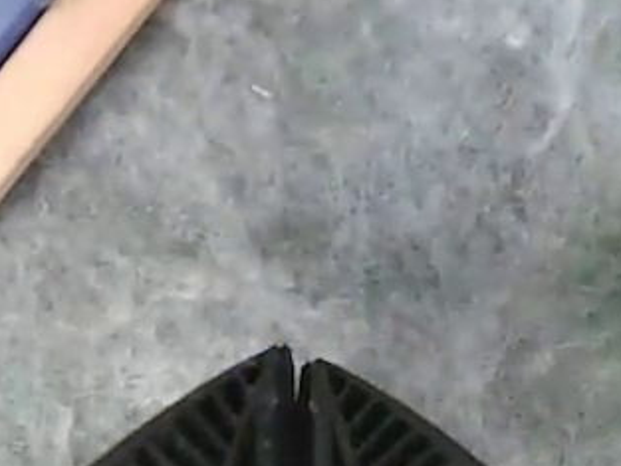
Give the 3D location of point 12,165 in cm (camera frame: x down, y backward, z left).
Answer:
(-1.0, -13.3, 4.3)

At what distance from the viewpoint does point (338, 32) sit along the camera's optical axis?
0.139 metres

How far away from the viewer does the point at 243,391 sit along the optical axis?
0.384 ft

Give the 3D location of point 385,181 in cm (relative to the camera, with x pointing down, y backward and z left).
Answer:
(-0.8, -14.4, -1.2)

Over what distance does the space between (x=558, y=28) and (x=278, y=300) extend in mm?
62

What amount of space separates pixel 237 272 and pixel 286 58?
1.39 inches

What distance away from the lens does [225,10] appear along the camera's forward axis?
13.8 cm

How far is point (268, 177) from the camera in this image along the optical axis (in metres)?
0.144

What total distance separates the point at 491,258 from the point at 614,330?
0.025m

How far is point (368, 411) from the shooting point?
0.114 meters

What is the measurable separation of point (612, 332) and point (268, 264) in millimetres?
60

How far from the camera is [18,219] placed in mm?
144

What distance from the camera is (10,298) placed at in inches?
5.76

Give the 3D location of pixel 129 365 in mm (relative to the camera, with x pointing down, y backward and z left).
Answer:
(22, -149, 30)

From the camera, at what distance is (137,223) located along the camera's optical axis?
0.145m

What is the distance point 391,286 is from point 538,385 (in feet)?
0.103

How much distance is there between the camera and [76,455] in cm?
15.2

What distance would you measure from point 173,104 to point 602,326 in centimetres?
8.0
